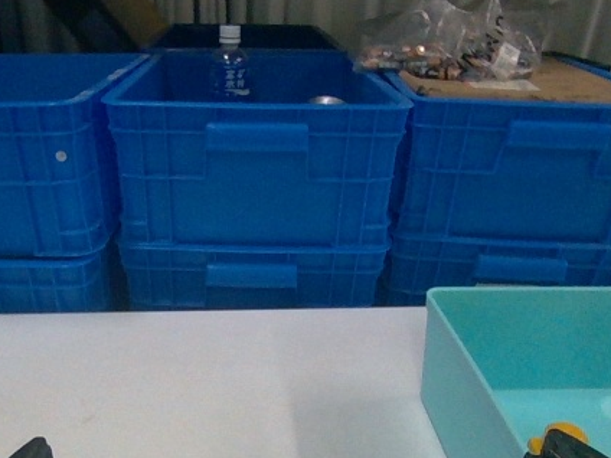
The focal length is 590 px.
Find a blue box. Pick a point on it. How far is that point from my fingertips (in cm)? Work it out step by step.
Where the fingertips would meet: at (299, 445), depth ≈ 10.0 cm
Blue box: at (170, 277), depth ≈ 67.7 cm
Ahead = object depth - fingertip depth = 67.7 - 10.0 = 57.7 cm
Right of the fingertips ≈ -9.9 cm
Down from the fingertips ≈ -6.5 cm
Distance = √(ahead² + right² + down²) = √(57.7² + (-9.9)² + (-6.5)²) = 58.9 cm
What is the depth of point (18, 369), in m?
0.54
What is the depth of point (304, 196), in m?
0.63
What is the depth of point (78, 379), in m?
0.53
